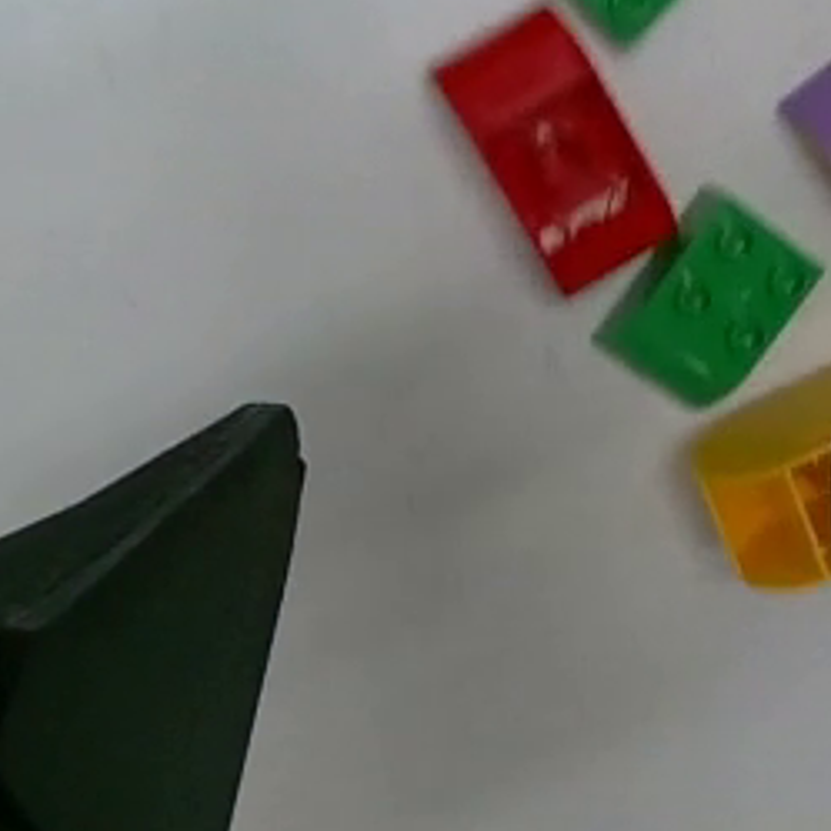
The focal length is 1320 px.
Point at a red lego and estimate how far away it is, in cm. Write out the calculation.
Pixel: (522, 88)
Edges: (490, 33), (627, 263)
Apparent size = sqrt((627 - 490)^2 + (263 - 33)^2) = 268 px
Actual size: about 6.0 cm
Depth = focal length * actual size / apparent size = 1320 * 6.0 / 268 = 29.6 cm
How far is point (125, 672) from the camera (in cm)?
9.9
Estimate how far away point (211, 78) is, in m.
0.288
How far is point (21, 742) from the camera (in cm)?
8.2
